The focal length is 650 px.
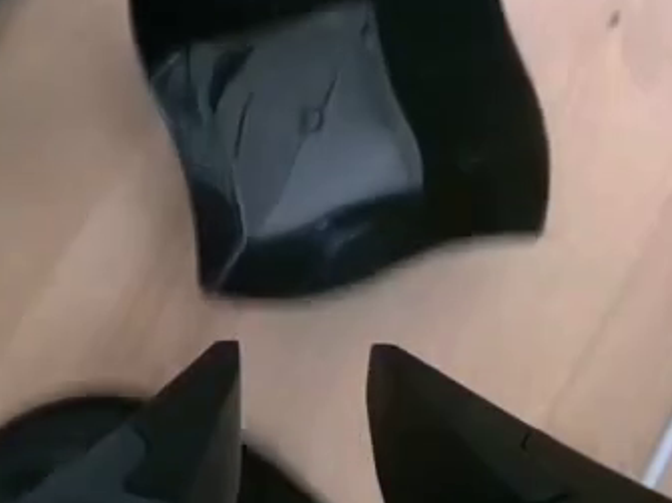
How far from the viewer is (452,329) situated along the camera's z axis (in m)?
0.188

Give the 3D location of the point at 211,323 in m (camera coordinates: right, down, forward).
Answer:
(-0.033, 0.019, 0.166)

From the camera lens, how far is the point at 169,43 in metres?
0.150

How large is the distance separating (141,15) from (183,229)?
0.175 ft

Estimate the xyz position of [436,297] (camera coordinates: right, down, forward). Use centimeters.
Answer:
(2.7, 1.3, 18.7)

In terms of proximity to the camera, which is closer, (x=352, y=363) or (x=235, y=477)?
(x=235, y=477)

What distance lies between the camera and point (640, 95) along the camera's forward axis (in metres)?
0.212

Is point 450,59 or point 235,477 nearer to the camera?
point 235,477

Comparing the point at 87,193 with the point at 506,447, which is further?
the point at 87,193

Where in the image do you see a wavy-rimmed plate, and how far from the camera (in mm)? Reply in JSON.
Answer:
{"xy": [338, 107], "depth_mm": 177}

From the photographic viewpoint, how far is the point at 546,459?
0.225 ft

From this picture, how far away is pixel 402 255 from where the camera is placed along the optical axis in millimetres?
152

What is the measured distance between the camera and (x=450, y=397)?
8.4cm

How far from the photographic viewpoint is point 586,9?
208mm

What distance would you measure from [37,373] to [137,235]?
0.042 meters

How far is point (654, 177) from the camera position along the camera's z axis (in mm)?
212

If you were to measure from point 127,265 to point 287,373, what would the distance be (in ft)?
0.166

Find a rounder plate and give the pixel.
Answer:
(57,455)
